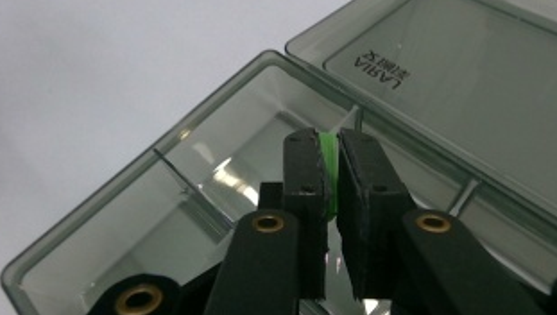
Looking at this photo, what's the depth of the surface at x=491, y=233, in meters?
The depth is 0.151 m.

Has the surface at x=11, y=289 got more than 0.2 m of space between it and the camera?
no

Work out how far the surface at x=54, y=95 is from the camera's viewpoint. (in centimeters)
About 22.8 cm from the camera.

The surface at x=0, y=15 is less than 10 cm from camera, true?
no

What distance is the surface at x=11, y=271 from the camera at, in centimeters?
13.3 cm or so.

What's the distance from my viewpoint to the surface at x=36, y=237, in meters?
About 0.184 m from the camera.

